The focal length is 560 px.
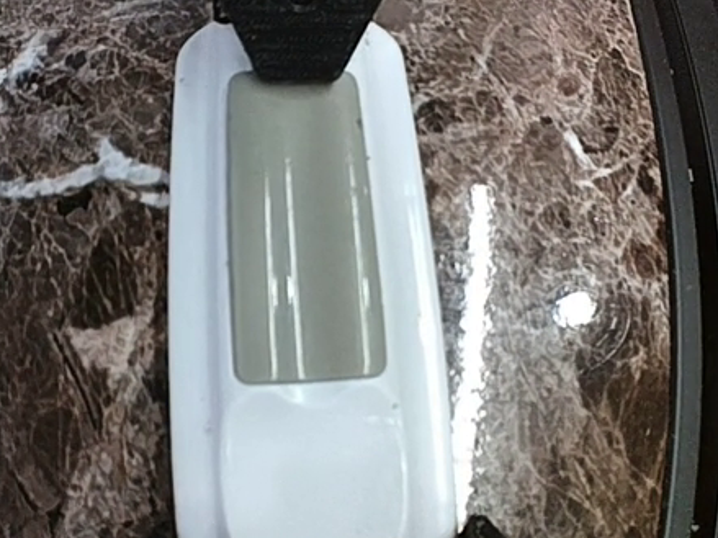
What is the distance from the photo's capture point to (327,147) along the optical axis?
0.09 meters

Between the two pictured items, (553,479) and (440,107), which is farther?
(440,107)

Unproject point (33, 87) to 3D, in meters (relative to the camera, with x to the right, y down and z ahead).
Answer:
(-0.080, -0.045, 0.117)

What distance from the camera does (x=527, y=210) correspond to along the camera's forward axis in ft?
0.41

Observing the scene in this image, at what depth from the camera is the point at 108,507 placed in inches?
3.75

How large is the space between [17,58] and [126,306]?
0.08m

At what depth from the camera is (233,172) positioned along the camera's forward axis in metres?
0.09

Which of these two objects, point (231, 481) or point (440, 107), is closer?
point (231, 481)

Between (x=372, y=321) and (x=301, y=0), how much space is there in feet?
0.18

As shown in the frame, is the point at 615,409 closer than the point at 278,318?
No

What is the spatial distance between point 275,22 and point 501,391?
83 mm

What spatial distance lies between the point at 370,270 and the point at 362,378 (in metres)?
0.02

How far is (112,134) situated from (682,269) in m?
0.14

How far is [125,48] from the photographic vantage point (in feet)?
0.41

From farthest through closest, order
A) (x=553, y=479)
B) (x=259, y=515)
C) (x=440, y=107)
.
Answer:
(x=440, y=107) → (x=553, y=479) → (x=259, y=515)

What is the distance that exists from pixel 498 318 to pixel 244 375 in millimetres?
57

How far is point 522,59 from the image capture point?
0.14 metres

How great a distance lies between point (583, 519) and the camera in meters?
0.11

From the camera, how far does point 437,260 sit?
11.8 centimetres

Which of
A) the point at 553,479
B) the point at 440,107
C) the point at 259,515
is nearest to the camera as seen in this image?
the point at 259,515

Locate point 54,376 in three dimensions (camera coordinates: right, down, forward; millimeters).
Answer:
(-61, 22, 101)

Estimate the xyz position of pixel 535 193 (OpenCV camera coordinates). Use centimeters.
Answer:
(4.1, -1.7, 12.5)

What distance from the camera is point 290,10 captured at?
8.4 cm
